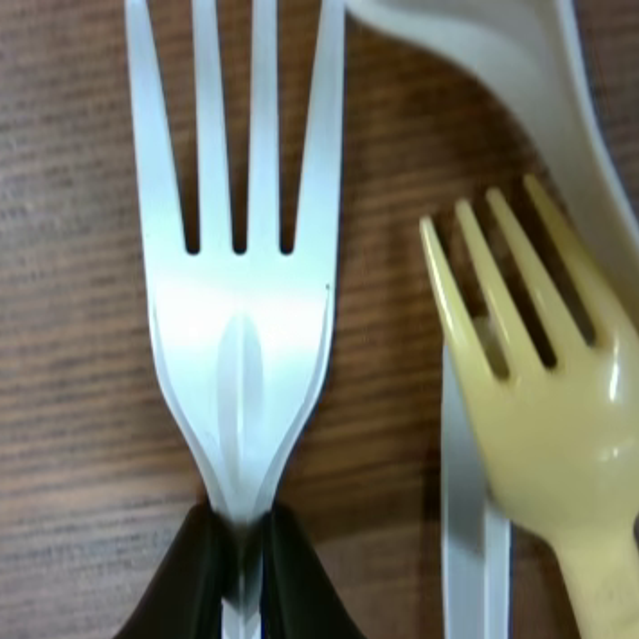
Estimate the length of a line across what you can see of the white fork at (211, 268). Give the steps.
True size ≈ 2.8 cm
Edges: (144, 268), (335, 268)
Size in pixels = 335 - 144 = 191 px
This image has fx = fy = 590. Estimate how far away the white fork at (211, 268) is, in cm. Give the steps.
Depth = focal length × true size / size in pixels = 590 × 2.8 / 191 = 8.6 cm
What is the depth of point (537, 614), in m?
0.104
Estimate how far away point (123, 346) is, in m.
0.092
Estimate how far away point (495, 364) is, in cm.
8.6
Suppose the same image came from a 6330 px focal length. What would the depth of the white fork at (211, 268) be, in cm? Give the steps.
Depth = focal length × true size / size in pixels = 6330 × 2.8 / 191 = 92.8 cm
